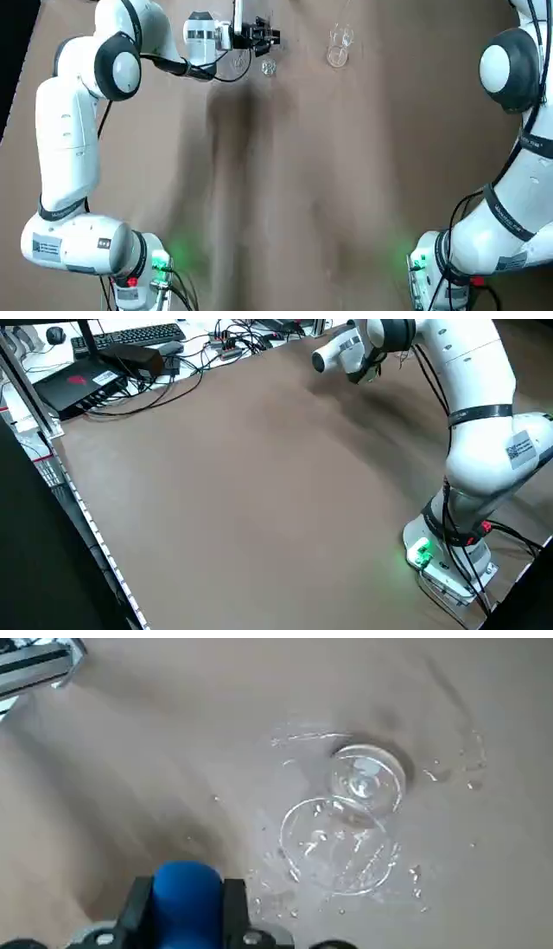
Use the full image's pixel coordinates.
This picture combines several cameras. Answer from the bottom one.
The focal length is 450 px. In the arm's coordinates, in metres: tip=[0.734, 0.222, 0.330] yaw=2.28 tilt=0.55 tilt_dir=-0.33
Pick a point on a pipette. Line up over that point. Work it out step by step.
Pipette: at (186, 909)
Spot straight below the gripper: (371, 682)
Gap right in the picture ≈ 0.010 m (measured parallel to the ground, though from here the point appears left of the landing spot)
Gap up in the picture ≈ 0.014 m (measured parallel to the ground, though from here the point appears below the landing spot)
Picture right, in the arm's axes = (cos(yaw), sin(yaw)) = (cos(2.28), sin(2.28)) = (-0.651, 0.759)
Picture up, in the arm's axes = (-sin(yaw), cos(yaw)) = (-0.759, -0.651)
Move = gap right × picture right + gap up × picture up = 0.010 × (-0.651, 0.759) + 0.014 × (-0.759, -0.651) = (-0.017, -0.002) m
Target = tip + move = (0.734, 0.222) + (-0.017, -0.002) = (0.717, 0.220) m
Length of the move = √((-0.017)² + (-0.002)²) = 0.017 m
Lined up already (within 0.02 m)? 0.017 < 0.02, so yes
